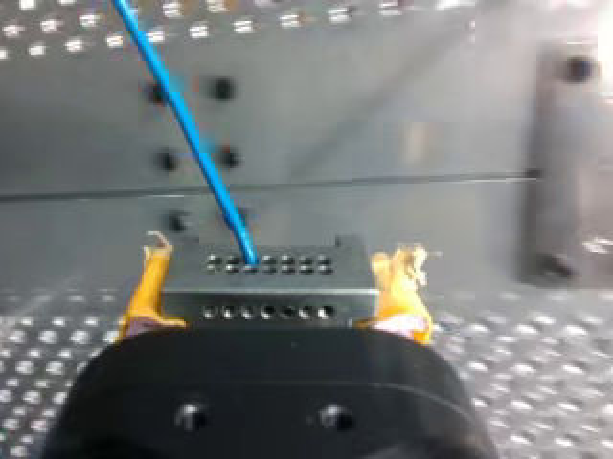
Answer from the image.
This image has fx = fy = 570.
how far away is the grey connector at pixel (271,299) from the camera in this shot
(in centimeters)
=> Estimated at 10.9 centimeters.
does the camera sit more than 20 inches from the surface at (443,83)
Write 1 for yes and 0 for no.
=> 0
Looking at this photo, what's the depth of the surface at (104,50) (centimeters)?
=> The surface at (104,50) sits about 26.0 centimeters away.
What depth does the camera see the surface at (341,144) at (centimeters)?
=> Looks like 25.7 centimeters.
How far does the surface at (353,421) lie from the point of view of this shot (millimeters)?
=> It's roughly 72 millimeters from the lens.
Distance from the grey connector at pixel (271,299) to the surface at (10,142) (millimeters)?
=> Just about 231 millimeters.
